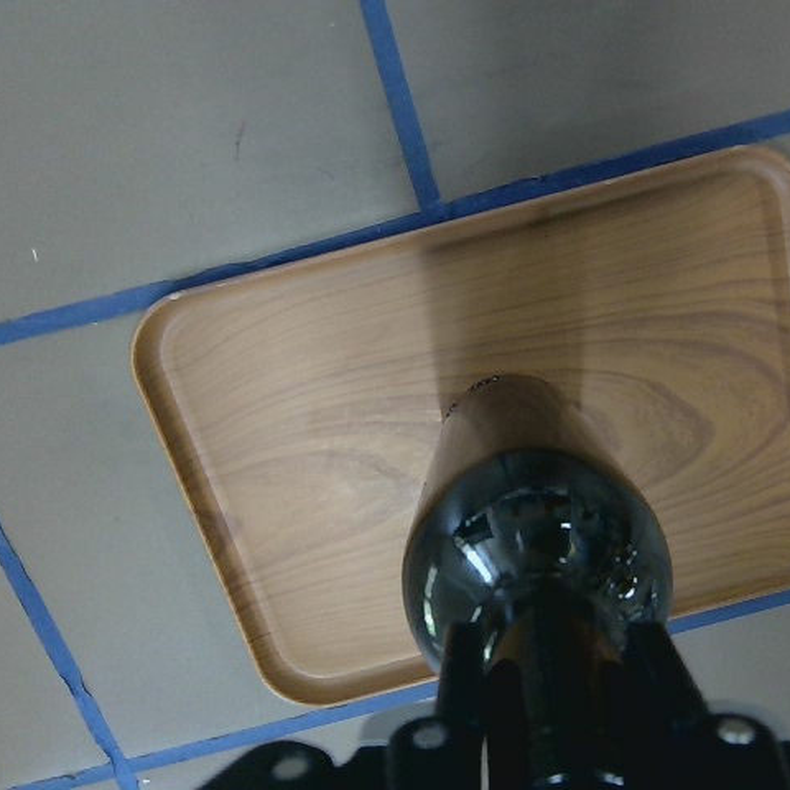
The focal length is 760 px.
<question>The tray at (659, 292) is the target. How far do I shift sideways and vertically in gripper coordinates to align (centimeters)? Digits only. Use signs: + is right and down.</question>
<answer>6.1, -8.4</answer>
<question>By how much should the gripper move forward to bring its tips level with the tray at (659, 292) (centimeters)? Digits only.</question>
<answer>20.5</answer>
